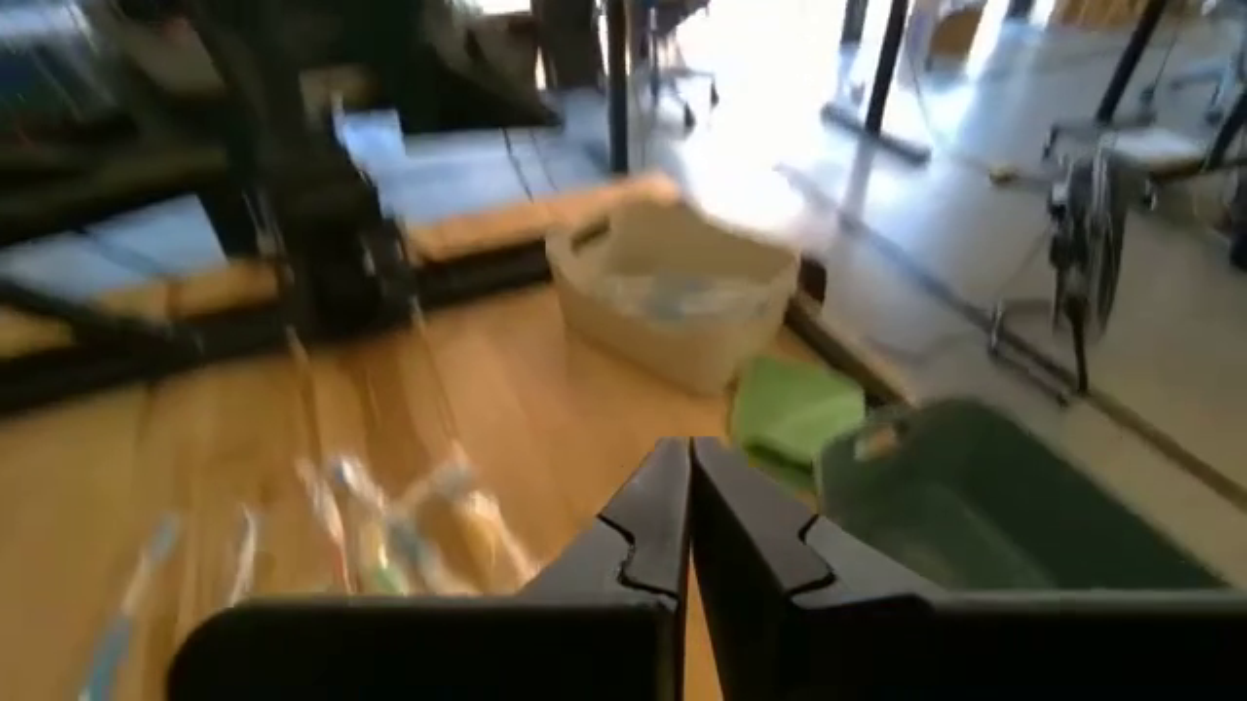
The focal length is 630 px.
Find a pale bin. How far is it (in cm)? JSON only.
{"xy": [655, 236], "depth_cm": 63.0}
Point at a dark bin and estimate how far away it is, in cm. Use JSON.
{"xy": [963, 497], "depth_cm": 42.8}
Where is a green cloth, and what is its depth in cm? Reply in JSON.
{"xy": [799, 405], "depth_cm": 48.7}
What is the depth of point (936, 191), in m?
2.679
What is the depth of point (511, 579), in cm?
36.1
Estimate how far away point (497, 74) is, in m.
0.311
